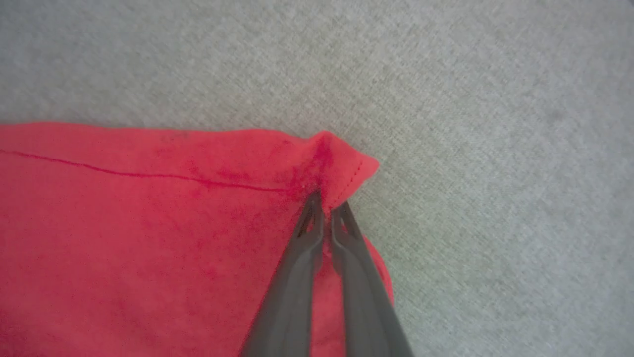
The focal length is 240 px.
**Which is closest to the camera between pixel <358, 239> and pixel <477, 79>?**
pixel <358, 239>

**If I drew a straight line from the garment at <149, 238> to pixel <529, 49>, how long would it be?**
about 7.7 inches

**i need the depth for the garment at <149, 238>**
about 3.9 inches

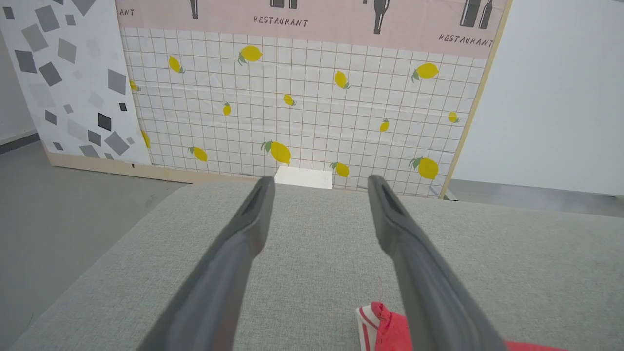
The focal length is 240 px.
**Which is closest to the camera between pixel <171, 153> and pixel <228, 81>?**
pixel <228, 81>

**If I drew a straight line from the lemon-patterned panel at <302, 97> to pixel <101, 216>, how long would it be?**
about 35.0 inches

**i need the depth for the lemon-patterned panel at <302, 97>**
about 33.6 inches

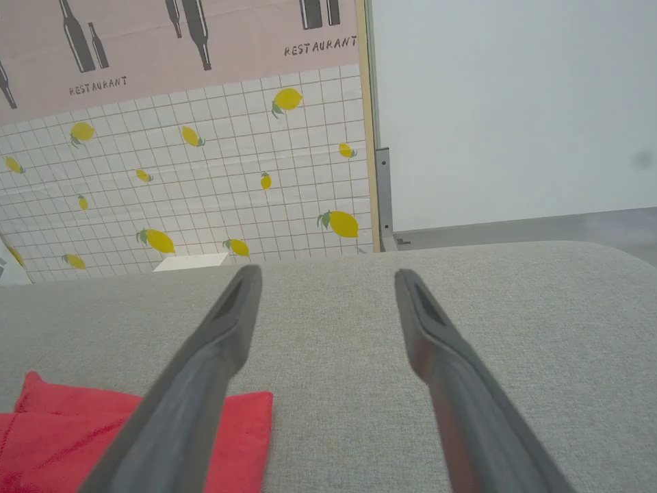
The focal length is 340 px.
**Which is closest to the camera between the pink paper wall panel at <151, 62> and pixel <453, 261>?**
pixel <453, 261>

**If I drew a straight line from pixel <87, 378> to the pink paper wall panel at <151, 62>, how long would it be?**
about 31.9 inches

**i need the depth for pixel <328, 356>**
about 12.2 inches

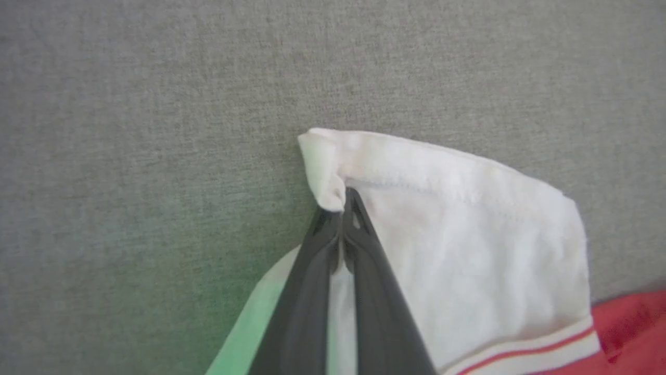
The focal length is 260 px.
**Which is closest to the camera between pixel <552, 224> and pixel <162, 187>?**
pixel <162, 187>

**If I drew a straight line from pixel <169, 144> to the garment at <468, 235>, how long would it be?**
about 4.6 inches

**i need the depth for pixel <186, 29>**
about 3.3 inches

